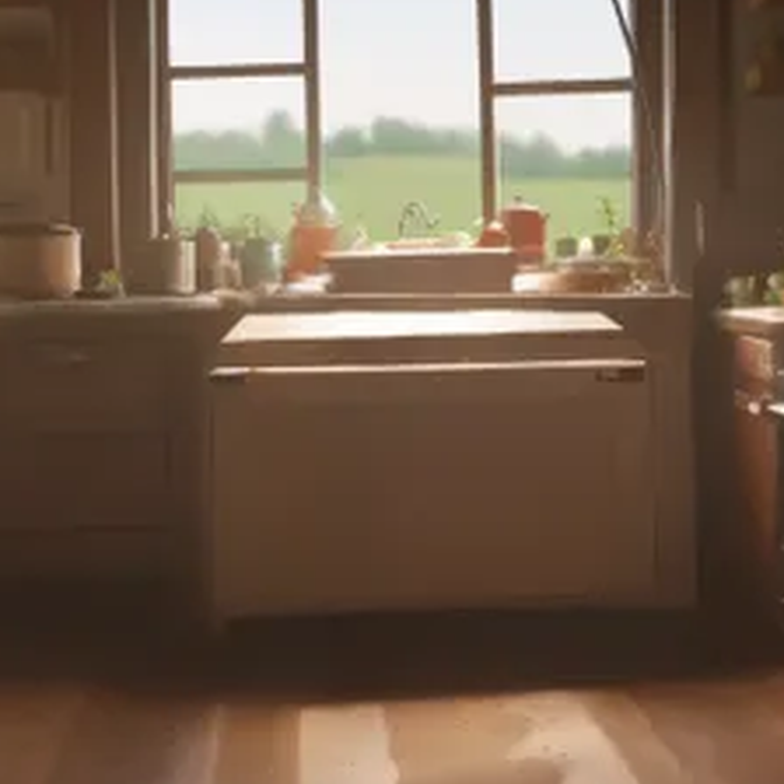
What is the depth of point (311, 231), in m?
4.62
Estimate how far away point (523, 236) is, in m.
4.59
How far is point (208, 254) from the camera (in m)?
4.47
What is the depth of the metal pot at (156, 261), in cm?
435.9
